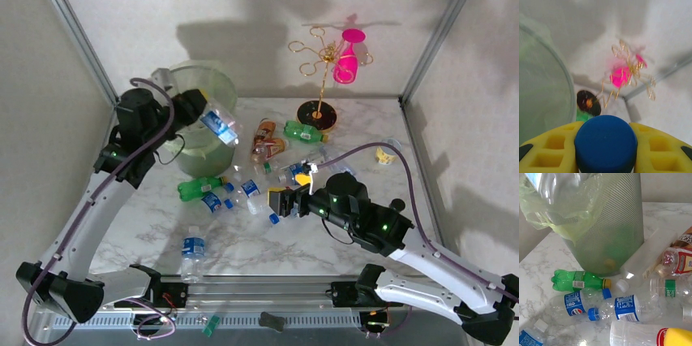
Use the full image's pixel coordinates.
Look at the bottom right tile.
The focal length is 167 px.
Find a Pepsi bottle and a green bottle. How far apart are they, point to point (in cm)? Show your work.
Pepsi bottle: pixel (577, 304), depth: about 39.6 cm
Green bottle: pixel (579, 281), depth: about 43.3 cm
Difference in the image plane: about 5.3 cm
Depth difference = 43.3 - 39.6 = 3.7 cm
Straight-line distance = sqrt(difference in the image plane^2 + depth difference^2) = sqrt(5.3^2 + 3.7^2) = 6.5 cm
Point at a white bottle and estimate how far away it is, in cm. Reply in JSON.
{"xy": [637, 336], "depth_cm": 29.5}
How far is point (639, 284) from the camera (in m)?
0.396
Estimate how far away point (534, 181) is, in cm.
26.6
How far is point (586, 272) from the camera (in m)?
0.450
